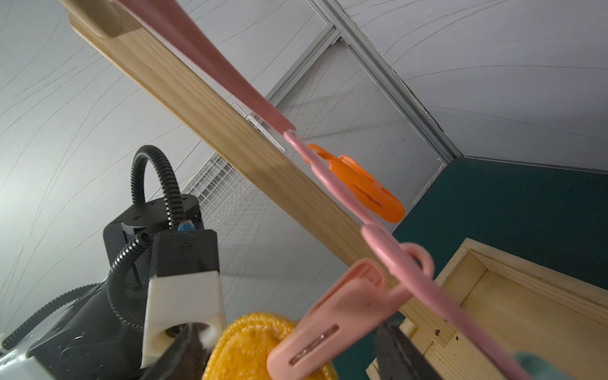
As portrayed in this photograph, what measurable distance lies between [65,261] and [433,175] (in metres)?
0.843

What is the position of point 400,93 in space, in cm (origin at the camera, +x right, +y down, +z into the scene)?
(20.9, -19.9, 63.2)

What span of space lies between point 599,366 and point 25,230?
2.907ft

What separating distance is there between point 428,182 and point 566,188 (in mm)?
274

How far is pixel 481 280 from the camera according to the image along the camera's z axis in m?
0.440

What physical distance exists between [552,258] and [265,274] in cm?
50.3

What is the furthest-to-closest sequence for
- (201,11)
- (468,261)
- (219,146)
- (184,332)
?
(201,11) → (468,261) → (219,146) → (184,332)

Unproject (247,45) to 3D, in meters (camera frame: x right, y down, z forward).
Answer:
(-0.120, -0.282, 0.578)

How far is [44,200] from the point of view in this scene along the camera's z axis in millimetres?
540

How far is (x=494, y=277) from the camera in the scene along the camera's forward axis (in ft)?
1.415

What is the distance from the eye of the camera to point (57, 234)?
0.556m

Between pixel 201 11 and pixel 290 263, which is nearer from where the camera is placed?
pixel 201 11

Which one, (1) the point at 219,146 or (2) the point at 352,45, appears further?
(2) the point at 352,45

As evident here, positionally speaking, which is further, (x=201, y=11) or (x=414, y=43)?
(x=201, y=11)

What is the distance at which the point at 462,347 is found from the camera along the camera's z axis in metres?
0.400

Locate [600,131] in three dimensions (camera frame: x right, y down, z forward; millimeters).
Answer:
(372, -70, 383)

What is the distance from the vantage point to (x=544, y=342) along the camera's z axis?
1.126 feet

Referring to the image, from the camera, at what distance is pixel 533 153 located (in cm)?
49.9

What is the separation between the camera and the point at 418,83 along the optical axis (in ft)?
1.914

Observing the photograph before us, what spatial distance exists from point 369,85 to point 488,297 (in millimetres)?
435

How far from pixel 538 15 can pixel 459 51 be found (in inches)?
4.82

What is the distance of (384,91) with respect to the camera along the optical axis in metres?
0.643

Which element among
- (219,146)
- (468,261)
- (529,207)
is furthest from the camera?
(529,207)
